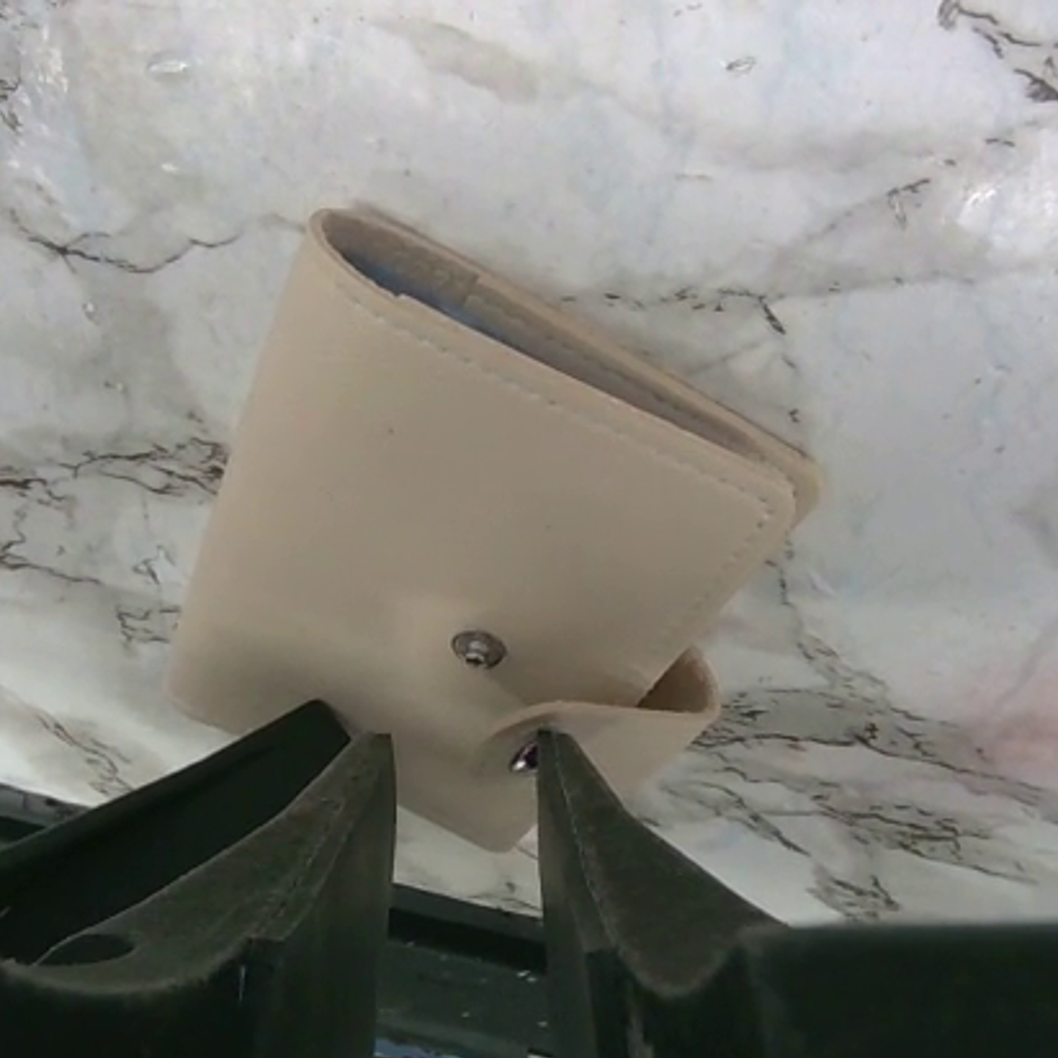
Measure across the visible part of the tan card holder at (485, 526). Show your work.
Real span ≈ 7.6 cm
Edge pixels: (234, 442), (696, 651)
Apparent span = √((696 - 234)² + (651 - 442)²) = 507 px
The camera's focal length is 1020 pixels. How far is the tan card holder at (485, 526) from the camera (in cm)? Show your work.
Depth = focal length × real span / apparent span = 1020 × 7.6 / 507 = 15.3 cm
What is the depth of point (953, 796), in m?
0.188
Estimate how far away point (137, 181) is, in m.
0.138
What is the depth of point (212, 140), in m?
0.133
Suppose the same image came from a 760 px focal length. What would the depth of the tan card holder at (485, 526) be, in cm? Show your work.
Depth = focal length × real span / apparent span = 760 × 7.6 / 507 = 11.4 cm
